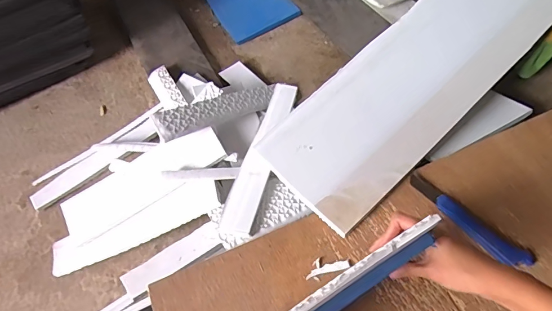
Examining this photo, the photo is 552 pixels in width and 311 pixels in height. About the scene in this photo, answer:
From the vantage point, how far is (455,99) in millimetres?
642

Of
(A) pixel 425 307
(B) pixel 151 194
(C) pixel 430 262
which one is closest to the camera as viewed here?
(C) pixel 430 262

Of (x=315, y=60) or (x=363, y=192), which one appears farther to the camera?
(x=315, y=60)

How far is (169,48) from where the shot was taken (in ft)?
2.74

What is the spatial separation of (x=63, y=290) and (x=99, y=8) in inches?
24.69

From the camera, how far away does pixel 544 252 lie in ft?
1.70

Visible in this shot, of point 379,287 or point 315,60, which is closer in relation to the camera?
point 379,287

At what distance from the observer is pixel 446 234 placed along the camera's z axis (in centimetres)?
40.9

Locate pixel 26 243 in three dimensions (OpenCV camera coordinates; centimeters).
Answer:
(-41.6, 14.7, 66.1)

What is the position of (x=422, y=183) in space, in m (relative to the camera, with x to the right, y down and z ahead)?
(0.211, 0.041, 0.568)

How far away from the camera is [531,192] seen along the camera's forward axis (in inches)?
21.91

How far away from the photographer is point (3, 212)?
69.0 centimetres

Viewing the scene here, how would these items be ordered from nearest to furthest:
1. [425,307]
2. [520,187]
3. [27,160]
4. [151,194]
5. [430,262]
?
[430,262] → [425,307] → [520,187] → [151,194] → [27,160]

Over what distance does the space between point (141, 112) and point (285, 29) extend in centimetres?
35.6

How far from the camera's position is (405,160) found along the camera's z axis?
589 mm

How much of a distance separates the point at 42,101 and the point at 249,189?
51.8 cm

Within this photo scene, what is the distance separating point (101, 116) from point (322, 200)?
49.4 cm

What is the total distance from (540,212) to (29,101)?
36.90 inches

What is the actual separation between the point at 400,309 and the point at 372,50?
40.1 cm

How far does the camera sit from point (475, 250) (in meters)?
0.40

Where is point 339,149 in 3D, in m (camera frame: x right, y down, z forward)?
(0.098, -0.009, 0.604)

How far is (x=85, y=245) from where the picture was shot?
2.078 ft

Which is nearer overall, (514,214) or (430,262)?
(430,262)
